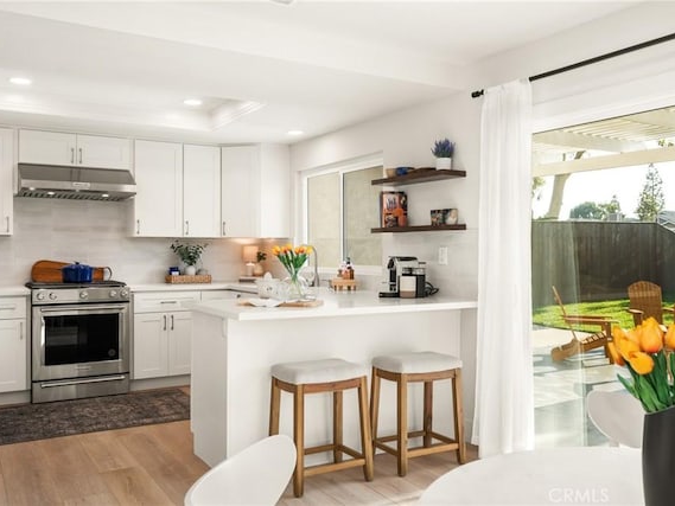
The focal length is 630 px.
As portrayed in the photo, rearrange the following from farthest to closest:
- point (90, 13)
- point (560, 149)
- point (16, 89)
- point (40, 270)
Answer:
1. point (40, 270)
2. point (16, 89)
3. point (560, 149)
4. point (90, 13)

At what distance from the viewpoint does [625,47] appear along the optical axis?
315 centimetres

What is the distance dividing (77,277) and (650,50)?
4.74m

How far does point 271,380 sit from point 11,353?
282cm

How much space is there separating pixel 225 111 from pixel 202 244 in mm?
1721

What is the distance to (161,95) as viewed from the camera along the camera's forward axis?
16.4ft

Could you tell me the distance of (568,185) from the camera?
3.58 meters

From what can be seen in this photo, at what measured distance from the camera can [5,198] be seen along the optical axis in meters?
5.33

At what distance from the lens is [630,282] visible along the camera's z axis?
327cm

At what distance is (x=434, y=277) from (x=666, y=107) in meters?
1.88

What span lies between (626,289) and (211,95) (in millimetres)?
2894

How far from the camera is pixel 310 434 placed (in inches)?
142

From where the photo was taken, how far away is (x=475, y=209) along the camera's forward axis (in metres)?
4.10

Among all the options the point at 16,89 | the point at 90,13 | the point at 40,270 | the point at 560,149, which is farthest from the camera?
the point at 40,270

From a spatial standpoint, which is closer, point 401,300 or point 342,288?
point 401,300

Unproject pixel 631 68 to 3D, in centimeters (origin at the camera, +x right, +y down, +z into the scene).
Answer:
(148, -93, 316)

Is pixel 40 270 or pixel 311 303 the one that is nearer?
pixel 311 303

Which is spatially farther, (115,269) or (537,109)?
(115,269)

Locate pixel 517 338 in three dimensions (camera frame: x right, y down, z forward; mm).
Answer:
(1037, 491, 3616)

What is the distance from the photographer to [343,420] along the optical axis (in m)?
3.69

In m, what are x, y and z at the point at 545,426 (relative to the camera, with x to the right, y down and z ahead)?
(1.24, 1.03, 3.75)

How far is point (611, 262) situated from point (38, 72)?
3.67 metres

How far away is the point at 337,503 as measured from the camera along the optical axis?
3.11 metres
